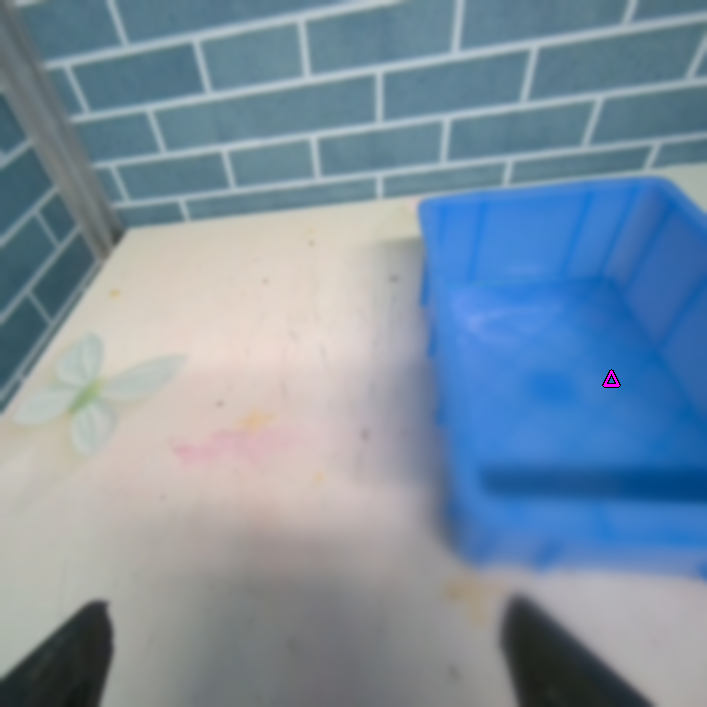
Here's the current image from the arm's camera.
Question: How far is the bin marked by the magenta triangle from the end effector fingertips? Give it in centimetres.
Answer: 20.6

